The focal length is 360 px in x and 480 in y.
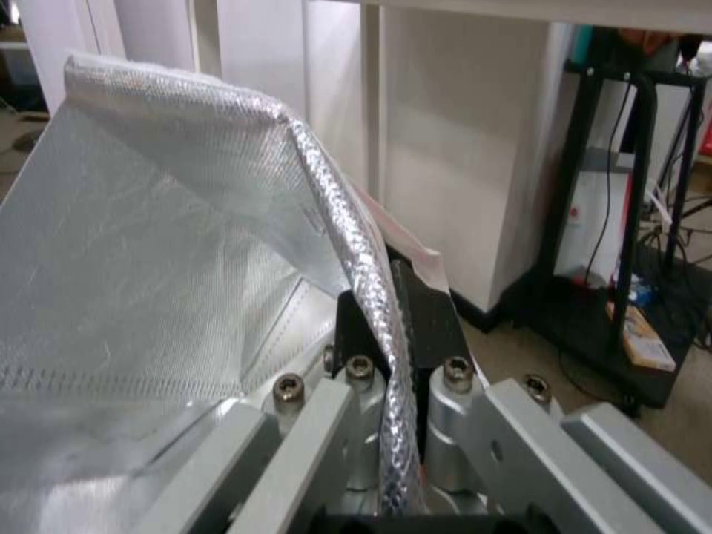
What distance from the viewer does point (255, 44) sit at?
1.245 metres

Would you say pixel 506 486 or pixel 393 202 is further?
pixel 393 202

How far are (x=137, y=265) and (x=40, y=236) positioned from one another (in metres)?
0.040

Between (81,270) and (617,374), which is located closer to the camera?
(81,270)

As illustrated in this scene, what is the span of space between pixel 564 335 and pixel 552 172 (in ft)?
1.157

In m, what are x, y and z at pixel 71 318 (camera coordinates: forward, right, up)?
(0.174, -0.139, -0.019)

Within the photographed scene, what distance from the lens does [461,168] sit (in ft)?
3.288

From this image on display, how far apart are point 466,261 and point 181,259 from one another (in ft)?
3.216

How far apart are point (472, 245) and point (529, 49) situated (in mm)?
402

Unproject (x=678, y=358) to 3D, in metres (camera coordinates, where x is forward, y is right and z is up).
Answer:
(0.913, 0.824, -0.175)

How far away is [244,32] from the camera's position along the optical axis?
3.969 feet

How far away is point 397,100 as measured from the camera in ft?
3.653

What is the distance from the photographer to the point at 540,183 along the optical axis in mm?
1011

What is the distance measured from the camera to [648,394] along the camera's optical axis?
837 mm

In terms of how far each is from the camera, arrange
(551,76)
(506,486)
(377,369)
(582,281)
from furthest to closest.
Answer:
(582,281), (551,76), (377,369), (506,486)

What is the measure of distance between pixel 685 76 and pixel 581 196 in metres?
0.286

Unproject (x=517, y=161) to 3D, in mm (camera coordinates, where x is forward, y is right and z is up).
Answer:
(892, 399, 198)

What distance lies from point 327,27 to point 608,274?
3.528 feet

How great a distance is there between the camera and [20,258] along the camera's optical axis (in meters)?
0.164

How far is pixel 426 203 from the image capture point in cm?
113.4

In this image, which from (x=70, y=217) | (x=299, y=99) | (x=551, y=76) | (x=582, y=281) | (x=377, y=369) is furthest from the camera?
(x=299, y=99)

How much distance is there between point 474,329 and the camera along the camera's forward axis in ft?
3.554

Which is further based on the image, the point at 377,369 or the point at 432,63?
the point at 432,63
